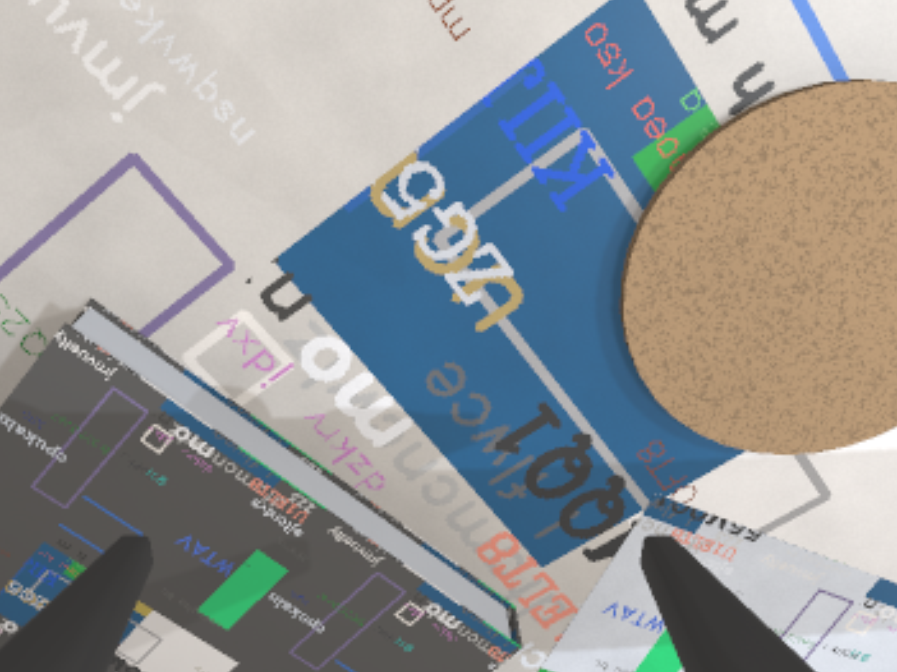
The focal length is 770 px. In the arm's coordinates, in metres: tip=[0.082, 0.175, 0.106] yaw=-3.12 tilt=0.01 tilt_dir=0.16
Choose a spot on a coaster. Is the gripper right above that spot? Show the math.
Coaster: at (826, 267)
Spot straight below the gripper: (399, 413)
Error right in the image ≈ 0.112 m
Error up in the image ≈ 0.047 m
Image right, in the arm's axes = (cos(yaw), sin(yaw)) = (cos(-3.12), sin(-3.12)) = (-1.000, -0.022)
Image up, in the arm's axes = (-sin(yaw), cos(yaw)) = (0.022, -1.000)
Move = error right * image right + error up * image up = 0.112 * (-1.000, -0.022) + 0.047 * (0.022, -1.000) = (-0.111, -0.049) m
New position = tip + move = (0.082, 0.175) + (-0.111, -0.049) = (-0.029, 0.126) m
Distance to move = sqrt((-0.111)^2 + (-0.049)^2) = 0.121 m
Lined up (within 0.02 m)? 0.121 >= 0.02, so no
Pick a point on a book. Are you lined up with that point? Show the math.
Book: at (218, 645)
Spot straight below the gripper: (399, 413)
Error right in the image ≈ -0.056 m
Error up in the image ≈ -0.071 m
Image right, in the arm's axes = (cos(yaw), sin(yaw)) = (cos(-3.12), sin(-3.12)) = (-1.000, -0.022)
Image up, in the arm's axes = (-sin(yaw), cos(yaw)) = (0.022, -1.000)
Move = error right * image right + error up * image up = -0.056 * (-1.000, -0.022) + (-0.071) * (0.022, -1.000) = (0.054, 0.072) m
New position = tip + move = (0.082, 0.175) + (0.054, 0.072) = (0.136, 0.247) m
Distance to move = sqrt(0.054^2 + 0.072^2) = 0.090 m
Lined up (within 0.02 m)? 0.090 >= 0.02, so no
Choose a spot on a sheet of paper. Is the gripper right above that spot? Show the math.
Sheet of paper: at (875, 642)
Spot straight below the gripper: (399, 413)
Error right in the image ≈ 0.158 m
Error up in the image ≈ -0.086 m
Image right, in the arm's axes = (cos(yaw), sin(yaw)) = (cos(-3.12), sin(-3.12)) = (-1.000, -0.022)
Image up, in the arm's axes = (-sin(yaw), cos(yaw)) = (0.022, -1.000)
Move = error right * image right + error up * image up = 0.158 * (-1.000, -0.022) + (-0.086) * (0.022, -1.000) = (-0.160, 0.083) m
New position = tip + move = (0.082, 0.175) + (-0.160, 0.083) = (-0.078, 0.258) m
Distance to move = sqrt((-0.160)^2 + 0.083^2) = 0.180 m
Lined up (within 0.02 m)? 0.180 >= 0.02, so no
